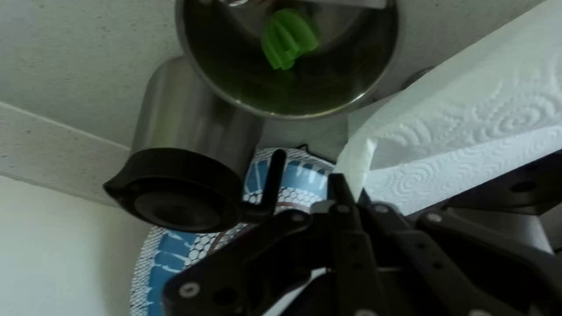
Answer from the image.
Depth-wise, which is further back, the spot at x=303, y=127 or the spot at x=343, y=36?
The spot at x=303, y=127.
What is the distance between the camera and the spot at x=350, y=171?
15.7 cm.
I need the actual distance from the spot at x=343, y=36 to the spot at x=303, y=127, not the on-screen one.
16.6 cm.
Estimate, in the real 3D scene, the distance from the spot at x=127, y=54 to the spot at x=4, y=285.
36.6 cm.
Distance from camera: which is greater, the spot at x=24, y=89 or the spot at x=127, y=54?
The spot at x=24, y=89.
